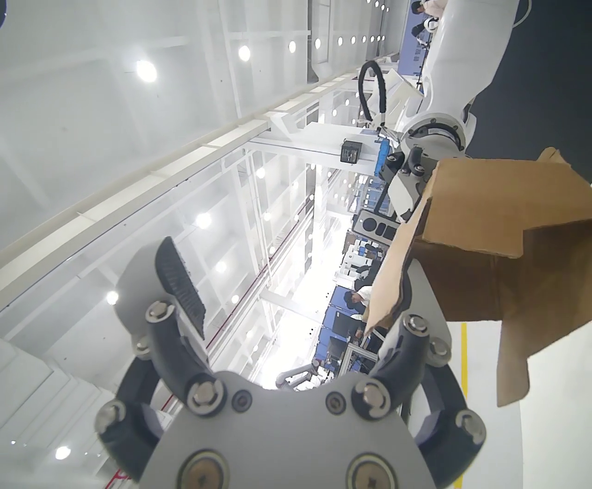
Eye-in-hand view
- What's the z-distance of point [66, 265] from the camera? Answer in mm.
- It's about 4449 millimetres away.
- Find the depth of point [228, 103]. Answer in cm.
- The camera is 664.9 centimetres from point [228, 103].
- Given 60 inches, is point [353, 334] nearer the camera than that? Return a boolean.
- False
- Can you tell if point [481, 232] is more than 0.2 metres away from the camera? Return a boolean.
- False
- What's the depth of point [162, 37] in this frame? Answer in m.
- Around 4.612 metres.
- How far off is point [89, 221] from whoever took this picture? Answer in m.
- The depth is 4.232 metres.
